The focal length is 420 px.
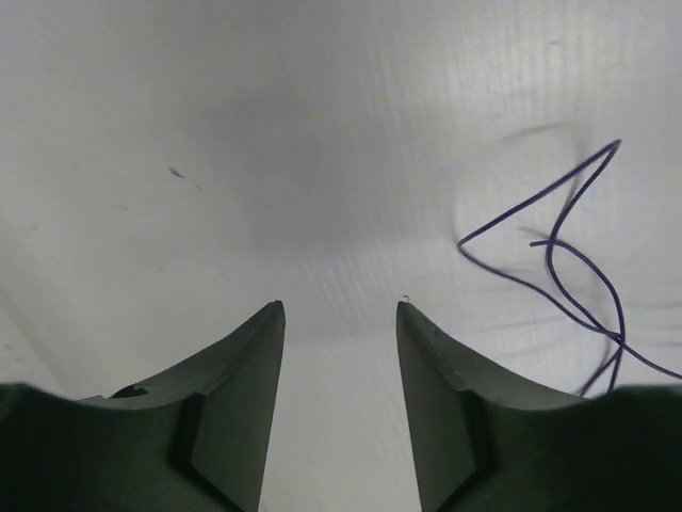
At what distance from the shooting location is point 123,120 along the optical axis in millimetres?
177

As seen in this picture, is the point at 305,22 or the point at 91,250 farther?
the point at 91,250

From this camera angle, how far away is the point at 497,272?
0.182 meters

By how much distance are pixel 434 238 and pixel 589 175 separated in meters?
0.065

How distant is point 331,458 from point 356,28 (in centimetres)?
22.7

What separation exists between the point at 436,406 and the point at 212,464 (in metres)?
0.045

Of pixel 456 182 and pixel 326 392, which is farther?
pixel 326 392

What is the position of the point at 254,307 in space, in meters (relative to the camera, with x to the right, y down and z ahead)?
(-0.038, 0.019, 0.211)

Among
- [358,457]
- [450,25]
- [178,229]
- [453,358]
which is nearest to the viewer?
[453,358]

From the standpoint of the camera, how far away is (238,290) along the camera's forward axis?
0.680 feet

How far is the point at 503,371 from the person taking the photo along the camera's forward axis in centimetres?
8.5

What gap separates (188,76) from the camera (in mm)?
165

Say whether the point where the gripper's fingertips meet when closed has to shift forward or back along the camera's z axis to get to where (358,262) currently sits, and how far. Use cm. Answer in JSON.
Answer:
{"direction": "forward", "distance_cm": 4.1}

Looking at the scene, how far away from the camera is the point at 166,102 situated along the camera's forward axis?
0.171 m

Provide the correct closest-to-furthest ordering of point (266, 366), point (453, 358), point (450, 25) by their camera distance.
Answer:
point (453, 358)
point (266, 366)
point (450, 25)

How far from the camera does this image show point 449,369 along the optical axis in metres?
0.085

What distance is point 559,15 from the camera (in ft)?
0.449

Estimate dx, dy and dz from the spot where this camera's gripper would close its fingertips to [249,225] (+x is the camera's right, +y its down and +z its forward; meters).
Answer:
(-0.034, -0.037, 0.041)

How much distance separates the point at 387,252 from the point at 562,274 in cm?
7.7

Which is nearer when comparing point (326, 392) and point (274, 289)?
point (274, 289)

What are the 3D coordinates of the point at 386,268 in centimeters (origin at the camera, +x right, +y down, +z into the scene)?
(2.6, 0.0, 19.0)

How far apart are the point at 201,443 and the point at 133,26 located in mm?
161

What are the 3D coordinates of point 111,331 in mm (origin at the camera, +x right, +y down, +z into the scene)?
(-119, 34, 232)

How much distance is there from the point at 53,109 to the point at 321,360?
0.167 meters

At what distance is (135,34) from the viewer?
0.526 ft

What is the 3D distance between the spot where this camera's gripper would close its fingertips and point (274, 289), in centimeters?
6.0

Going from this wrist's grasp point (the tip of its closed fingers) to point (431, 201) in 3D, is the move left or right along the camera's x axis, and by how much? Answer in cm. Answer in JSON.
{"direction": "right", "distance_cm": 4.4}
